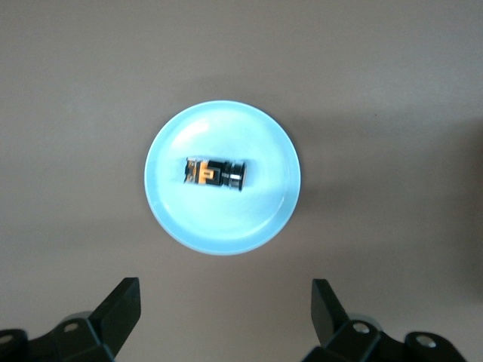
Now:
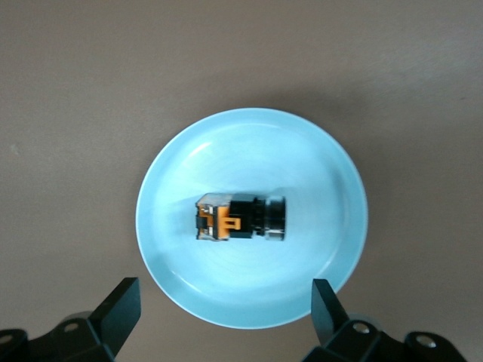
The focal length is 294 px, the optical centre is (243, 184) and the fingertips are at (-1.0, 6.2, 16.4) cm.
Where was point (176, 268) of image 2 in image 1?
[168, 205]
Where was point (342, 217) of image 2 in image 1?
[284, 184]
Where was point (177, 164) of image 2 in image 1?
[178, 132]
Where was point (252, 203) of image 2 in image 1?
[223, 163]
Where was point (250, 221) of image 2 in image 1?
[219, 174]
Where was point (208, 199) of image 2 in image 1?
[195, 157]
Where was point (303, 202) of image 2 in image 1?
[260, 170]
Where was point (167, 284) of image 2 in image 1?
[160, 215]
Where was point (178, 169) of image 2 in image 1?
[178, 136]
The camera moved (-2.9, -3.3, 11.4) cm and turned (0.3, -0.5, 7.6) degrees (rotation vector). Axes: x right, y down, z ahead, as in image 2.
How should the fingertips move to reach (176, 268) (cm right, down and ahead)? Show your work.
In image 1: (168, 205)
Lens distortion: small
Without the rotation = (168, 205) rotated by (-0.3, 0.5, -7.6) degrees = (174, 216)
Parallax in y = 216 − 268 = -52 px
Pixels from centre = 216 − 184 = 32 px
Depth = (focal length × move down − pixels from centre × move ahead) ÷ parallax = (294 × (-3.3) − 32 × 11.4) ÷ (-52) = (-970.2 − 364.8) ÷ (-52) = -1335 ÷ (-52) = 25.7 cm
Right of the camera = (x − centre x) × depth ÷ focal length = (176 − 243) × 25.7 ÷ 294 = -5.9 cm
Down from the camera = (y − centre y) × depth ÷ focal length = (268 − 184) × 25.7 ÷ 294 = 7.3 cm
From the fingertips = (right, down, depth) − fingertips = (-5.9, 7.3, 25.7) − (-1.0, 6.2, 16.4) = (-4.9, 1.1, 9.3) cm
Between the fingers? no
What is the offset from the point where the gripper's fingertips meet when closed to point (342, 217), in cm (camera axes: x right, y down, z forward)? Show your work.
In image 1: (284, 184)
Lens distortion: small
Without the rotation = (284, 184) rotated by (-0.3, 0.5, -7.6) degrees = (286, 180)
Parallax in x = 286 − 342 = -56 px
Pixels from centre = 286 − 243 = 43 px
Depth = (focal length × move right − pixels from centre × move ahead) ÷ parallax = (294 × (-2.9) − 43 × 11.4) ÷ (-56) = (-852.6 − 490.2) ÷ (-56) = -1342.8 ÷ (-56) = 24.0 cm
Right of the camera = (x − centre x) × depth ÷ focal length = (342 − 243) × 24.0 ÷ 294 = 8.1 cm
Down from the camera = (y − centre y) × depth ÷ focal length = (217 − 184) × 24.0 ÷ 294 = 2.7 cm
From the fingertips = (right, down, depth) − fingertips = (8.1, 2.7, 24.0) − (-1.0, 6.2, 16.4) = (9.1, -3.5, 7.6) cm
Between the fingers? no
